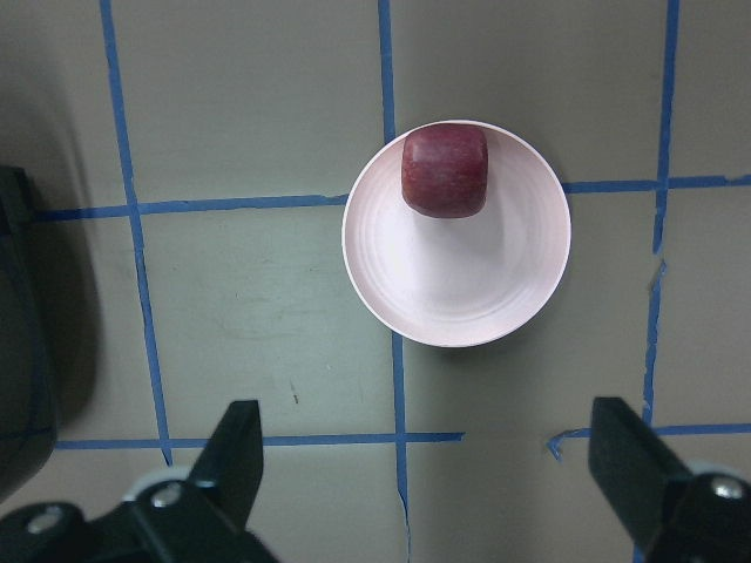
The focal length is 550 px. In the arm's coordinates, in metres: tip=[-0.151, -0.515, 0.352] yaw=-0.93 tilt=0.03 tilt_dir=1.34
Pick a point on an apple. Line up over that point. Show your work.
Apple: pixel (444, 157)
Going straight down, the gripper lands at: (413, 251)
Gap right in the image ≈ 0.023 m
Gap up in the image ≈ 0.080 m
Image right, in the arm's axes = (cos(yaw), sin(yaw)) = (cos(-0.93), sin(-0.93)) = (0.598, -0.802)
Image up, in the arm's axes = (-sin(yaw), cos(yaw)) = (0.802, 0.598)
Move = gap right * image right + gap up * image up = 0.023 * (0.598, -0.802) + 0.080 * (0.802, 0.598) = (0.078, 0.029) m
Goal = tip + move = (-0.151, -0.515) + (0.078, 0.029) = (-0.073, -0.486) m
Length of the move = sqrt(0.078^2 + 0.029^2) = 0.083 m
Lined up before the move (within 0.02 m)? 0.083 >= 0.02, so no
